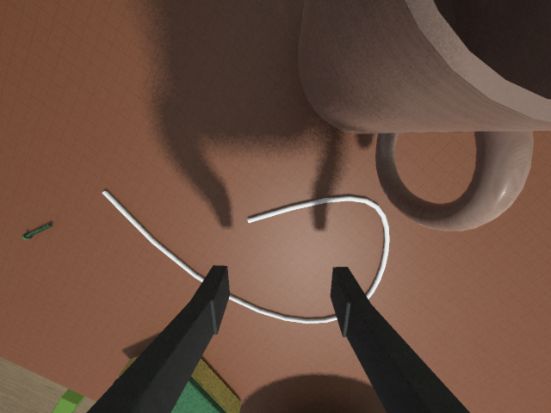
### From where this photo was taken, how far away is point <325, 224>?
Around 16.2 cm.

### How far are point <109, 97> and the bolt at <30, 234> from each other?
13.5 cm

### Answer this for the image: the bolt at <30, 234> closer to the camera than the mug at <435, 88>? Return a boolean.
False

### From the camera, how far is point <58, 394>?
Approximately 134.6 cm.

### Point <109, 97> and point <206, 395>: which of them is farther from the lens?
My answer is point <206, 395>.

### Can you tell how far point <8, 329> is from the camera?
I'd estimate 21.5 cm.

